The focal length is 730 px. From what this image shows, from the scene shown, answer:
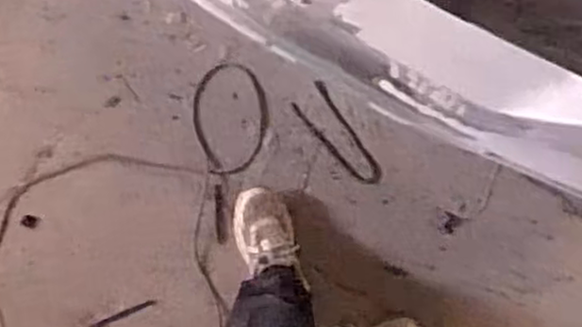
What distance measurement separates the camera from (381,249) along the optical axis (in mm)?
1423

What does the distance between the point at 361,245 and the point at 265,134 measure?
0.294 m

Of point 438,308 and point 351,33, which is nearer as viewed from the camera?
point 351,33

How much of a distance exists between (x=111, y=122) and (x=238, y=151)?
0.265m

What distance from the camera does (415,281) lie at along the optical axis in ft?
4.644

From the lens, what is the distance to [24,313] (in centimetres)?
147.0

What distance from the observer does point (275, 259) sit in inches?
52.15

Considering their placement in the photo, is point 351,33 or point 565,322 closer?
point 351,33

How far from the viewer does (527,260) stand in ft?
4.732

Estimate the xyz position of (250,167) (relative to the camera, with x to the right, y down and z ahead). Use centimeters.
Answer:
(-8.1, 1.0, 147.1)

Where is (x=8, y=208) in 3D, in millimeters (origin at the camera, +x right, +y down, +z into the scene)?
(-579, 95, 1487)

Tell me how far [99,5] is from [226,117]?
34.7cm

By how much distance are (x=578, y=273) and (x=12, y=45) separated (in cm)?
124.0

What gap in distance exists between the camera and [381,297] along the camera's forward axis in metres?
1.411

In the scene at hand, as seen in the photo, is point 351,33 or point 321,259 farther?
point 321,259

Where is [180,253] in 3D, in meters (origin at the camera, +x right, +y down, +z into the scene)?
(-0.225, 0.186, 1.476)

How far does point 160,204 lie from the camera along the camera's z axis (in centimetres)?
147.8

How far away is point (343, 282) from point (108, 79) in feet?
2.074

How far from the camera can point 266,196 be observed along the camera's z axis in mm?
1404

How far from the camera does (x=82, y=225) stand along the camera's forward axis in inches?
58.31

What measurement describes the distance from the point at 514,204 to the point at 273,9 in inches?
33.99
